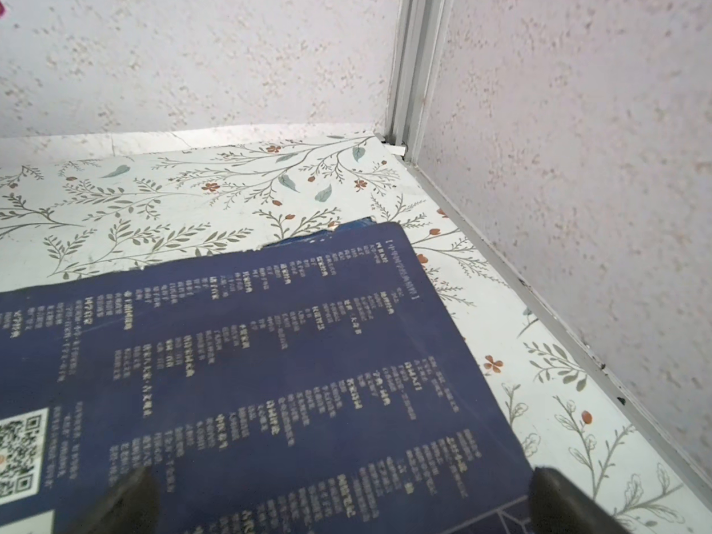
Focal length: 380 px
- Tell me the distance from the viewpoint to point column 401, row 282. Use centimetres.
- 18.1 centimeters
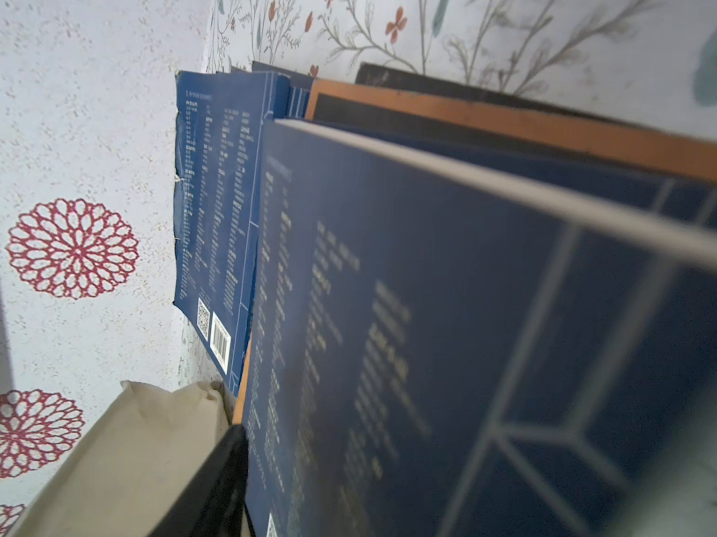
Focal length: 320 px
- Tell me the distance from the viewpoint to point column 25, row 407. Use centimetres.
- 51.9 centimeters
